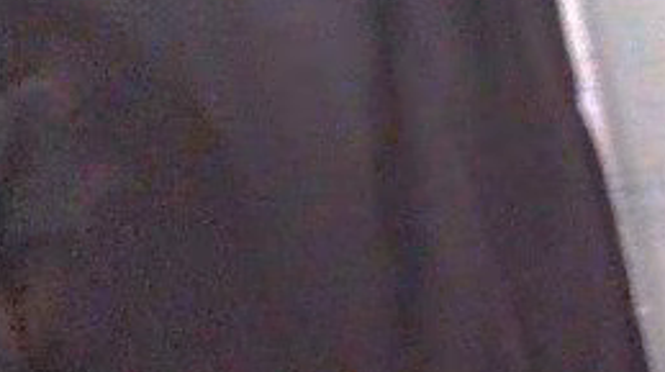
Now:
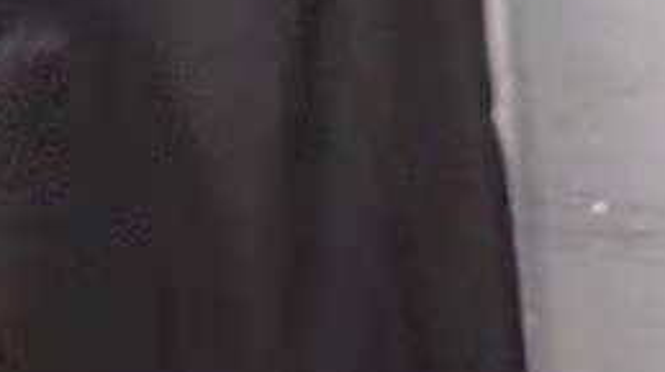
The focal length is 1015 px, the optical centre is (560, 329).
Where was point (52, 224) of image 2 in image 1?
[170, 273]
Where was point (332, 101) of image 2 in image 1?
[418, 115]
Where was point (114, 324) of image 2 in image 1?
[239, 361]
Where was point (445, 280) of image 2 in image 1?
[553, 277]
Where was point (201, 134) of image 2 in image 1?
[297, 166]
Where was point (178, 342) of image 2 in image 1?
[302, 371]
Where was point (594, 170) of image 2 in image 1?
out of view
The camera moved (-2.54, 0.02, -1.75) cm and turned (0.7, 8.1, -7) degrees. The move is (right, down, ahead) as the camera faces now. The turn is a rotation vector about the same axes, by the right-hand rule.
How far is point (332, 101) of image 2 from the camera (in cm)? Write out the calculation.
Same point in image 1: (418, 115)
Lens distortion: small
With the camera's turn undone = (418, 115) rotated by (-0.7, -8.1, 7) degrees = (296, 97)
Disparity in x = 296 − 332 = -36 px
Pixels from centre = 296 − 560 = -264 px
Depth = (focal length × move right − pixels from centre × move ahead) ÷ disparity = (1015 × (-2.54) − (-264) × (-1.75)) ÷ (-36) = (-2578.1 − 462) ÷ (-36) = -3040.1 ÷ (-36) = 84.4 cm
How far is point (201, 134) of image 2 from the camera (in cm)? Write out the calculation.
Same point in image 1: (297, 166)
Lens distortion: small
With the camera's turn undone = (297, 166) rotated by (-0.7, -8.1, 7) degrees = (161, 130)
Disparity in x = 161 − 201 = -40 px
Pixels from centre = 161 − 560 = -399 px
Depth = (focal length × move right − pixels from centre × move ahead) ÷ disparity = (1015 × (-2.54) − (-399) × (-1.75)) ÷ (-40) = (-2578.1 − 698.25) ÷ (-40) = -3276.35 ÷ (-40) = 81.9 cm
